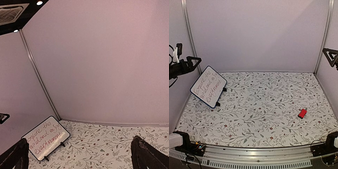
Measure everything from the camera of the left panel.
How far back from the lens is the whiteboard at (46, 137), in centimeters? Approx. 74 centimeters
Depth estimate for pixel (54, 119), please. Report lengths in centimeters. Approx. 84 centimeters
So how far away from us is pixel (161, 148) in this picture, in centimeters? Approx. 45 centimeters
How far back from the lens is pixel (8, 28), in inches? Approx. 74 inches
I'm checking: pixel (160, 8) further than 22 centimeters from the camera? Yes
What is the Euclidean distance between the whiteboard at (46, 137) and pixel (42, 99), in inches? Approx. 16 inches
